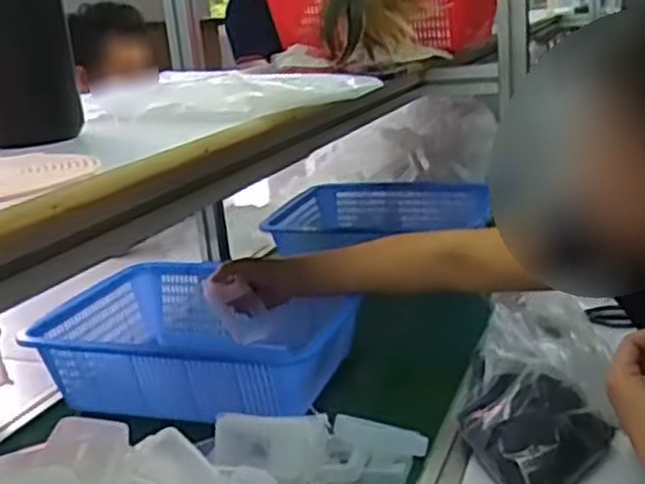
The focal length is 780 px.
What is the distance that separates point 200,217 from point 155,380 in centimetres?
61.9

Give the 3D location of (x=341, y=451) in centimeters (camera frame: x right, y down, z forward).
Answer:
(2.1, 22.8, 84.8)

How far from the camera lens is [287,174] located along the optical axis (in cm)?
247.8

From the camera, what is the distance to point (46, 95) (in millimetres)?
627

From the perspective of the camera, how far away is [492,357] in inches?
33.43

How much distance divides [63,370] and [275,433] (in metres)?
0.40

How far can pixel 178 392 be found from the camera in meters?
0.95

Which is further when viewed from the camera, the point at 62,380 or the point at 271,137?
the point at 62,380

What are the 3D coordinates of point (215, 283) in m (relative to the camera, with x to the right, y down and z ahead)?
(-0.143, 0.056, 1.054)

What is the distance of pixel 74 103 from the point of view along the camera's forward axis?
66.4cm

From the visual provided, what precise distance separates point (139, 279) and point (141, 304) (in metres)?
0.04

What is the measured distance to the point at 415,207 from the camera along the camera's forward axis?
5.888 feet

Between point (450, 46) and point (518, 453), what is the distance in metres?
0.88

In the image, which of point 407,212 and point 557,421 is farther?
point 407,212

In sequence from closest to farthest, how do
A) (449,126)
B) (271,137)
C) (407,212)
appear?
1. (271,137)
2. (407,212)
3. (449,126)

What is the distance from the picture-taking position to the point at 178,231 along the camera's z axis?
1879 mm

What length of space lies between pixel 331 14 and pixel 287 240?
0.54 metres

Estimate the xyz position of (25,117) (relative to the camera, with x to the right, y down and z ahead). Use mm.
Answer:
(-235, -98, 629)

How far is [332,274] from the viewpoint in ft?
3.52

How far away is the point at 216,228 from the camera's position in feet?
5.10

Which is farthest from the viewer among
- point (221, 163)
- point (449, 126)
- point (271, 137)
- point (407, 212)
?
point (449, 126)

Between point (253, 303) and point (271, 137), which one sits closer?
point (271, 137)

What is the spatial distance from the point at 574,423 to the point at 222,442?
362 mm
